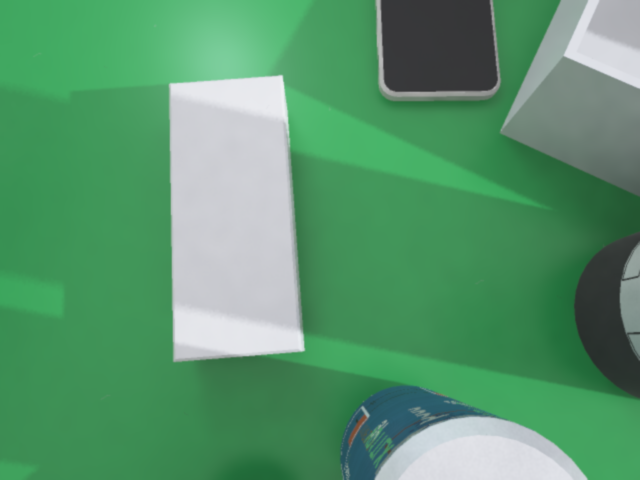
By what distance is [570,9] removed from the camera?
24.5cm

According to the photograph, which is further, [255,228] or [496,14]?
[496,14]

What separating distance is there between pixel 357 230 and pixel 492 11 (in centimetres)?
15.2

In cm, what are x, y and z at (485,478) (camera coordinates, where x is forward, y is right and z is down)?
(12.6, 4.2, 6.1)

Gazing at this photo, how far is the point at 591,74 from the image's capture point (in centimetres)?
20.6

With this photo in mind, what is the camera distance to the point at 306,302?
0.844 feet

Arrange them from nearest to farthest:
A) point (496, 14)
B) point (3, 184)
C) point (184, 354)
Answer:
1. point (184, 354)
2. point (3, 184)
3. point (496, 14)

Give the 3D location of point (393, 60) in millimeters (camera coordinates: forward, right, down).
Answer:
(278, 42, -102)

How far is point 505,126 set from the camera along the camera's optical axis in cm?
26.9

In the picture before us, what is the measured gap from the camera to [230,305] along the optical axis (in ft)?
0.719

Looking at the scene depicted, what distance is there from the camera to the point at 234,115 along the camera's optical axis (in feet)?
0.783

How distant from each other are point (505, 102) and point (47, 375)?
0.944ft

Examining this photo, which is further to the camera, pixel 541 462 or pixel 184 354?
pixel 184 354

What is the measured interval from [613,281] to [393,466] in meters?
0.155

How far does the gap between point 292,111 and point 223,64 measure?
0.050 meters

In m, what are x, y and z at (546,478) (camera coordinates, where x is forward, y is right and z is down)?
(0.126, 0.058, 0.061)

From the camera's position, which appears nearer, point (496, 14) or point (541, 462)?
point (541, 462)

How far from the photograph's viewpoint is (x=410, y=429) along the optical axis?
0.460ft

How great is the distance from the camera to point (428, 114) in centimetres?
28.0

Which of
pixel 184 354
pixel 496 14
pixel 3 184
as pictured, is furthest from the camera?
pixel 496 14

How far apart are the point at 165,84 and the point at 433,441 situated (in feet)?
0.795

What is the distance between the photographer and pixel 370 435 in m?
0.171
